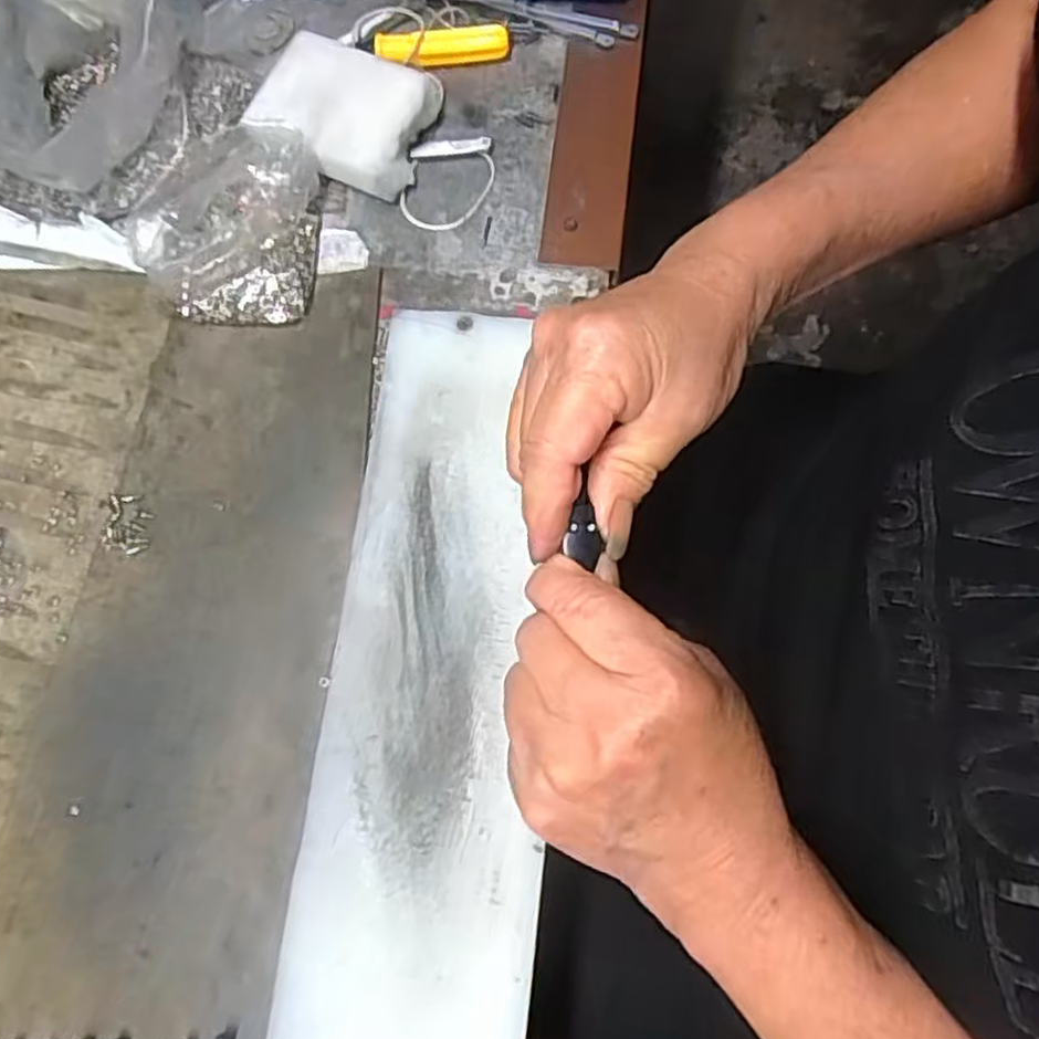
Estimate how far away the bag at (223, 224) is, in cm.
38.0
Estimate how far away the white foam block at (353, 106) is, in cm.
39.3
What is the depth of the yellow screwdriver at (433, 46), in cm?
40.8
